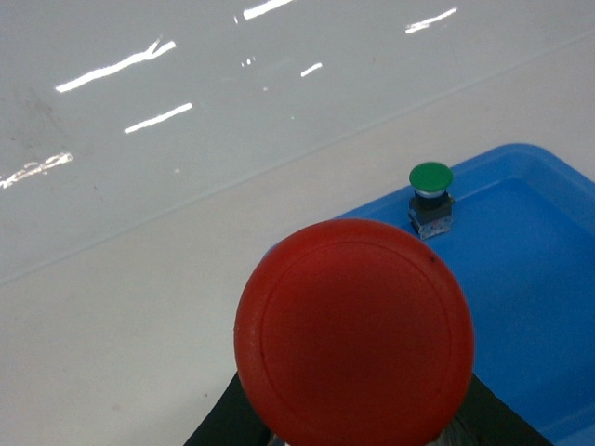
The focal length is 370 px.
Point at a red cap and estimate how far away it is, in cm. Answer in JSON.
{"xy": [353, 338], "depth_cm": 6.0}
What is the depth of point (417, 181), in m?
0.337
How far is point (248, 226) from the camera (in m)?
0.470
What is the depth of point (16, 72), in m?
0.430
